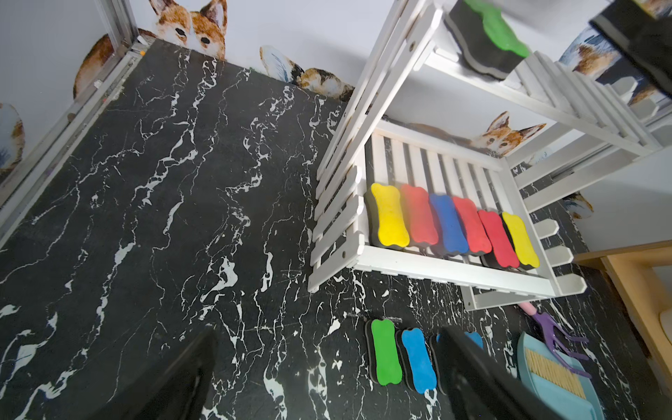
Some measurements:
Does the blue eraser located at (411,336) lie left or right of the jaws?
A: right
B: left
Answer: A
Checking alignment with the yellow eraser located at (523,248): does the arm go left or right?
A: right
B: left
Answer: A
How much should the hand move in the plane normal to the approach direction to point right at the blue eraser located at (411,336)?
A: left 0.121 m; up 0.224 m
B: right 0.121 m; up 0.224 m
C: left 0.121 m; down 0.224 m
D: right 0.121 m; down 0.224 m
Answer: D
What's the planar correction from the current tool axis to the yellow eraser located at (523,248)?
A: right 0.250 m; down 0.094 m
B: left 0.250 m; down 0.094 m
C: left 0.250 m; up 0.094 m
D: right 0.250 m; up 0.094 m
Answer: A
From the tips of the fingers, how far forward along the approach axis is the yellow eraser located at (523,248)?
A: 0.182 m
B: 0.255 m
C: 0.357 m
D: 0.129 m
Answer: A
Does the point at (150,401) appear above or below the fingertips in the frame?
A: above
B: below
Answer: B
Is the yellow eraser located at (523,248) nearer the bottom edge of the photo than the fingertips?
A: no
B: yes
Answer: A
